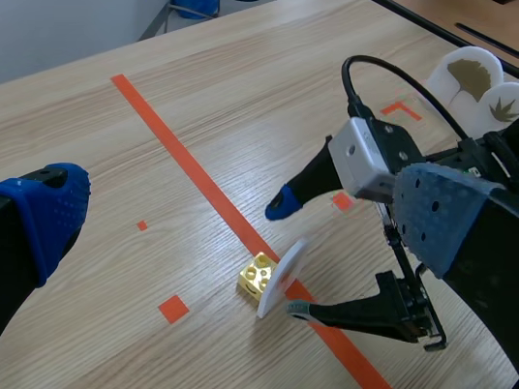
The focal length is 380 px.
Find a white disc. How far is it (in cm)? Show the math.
Position in the image: (288, 270)
Edges: (257, 315), (306, 241)
Size in pixels = sqrt((306 - 257)**2 + (315 - 241)**2) = 89 px
Actual size ~ 7.6 cm
Distance = focal length * actual size / size in pixels = 380 * 7.6 / 89 = 32.4 cm
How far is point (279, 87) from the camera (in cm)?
54.7
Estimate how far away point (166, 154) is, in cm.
45.0
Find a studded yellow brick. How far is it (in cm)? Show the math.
Position in the image: (255, 275)
Edges: (246, 290), (270, 260)
Size in pixels = sqrt((270 - 246)**2 + (290 - 260)**2) = 38 px
Actual size ~ 3.5 cm
Distance = focal length * actual size / size in pixels = 380 * 3.5 / 38 = 35.0 cm
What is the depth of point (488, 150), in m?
0.251
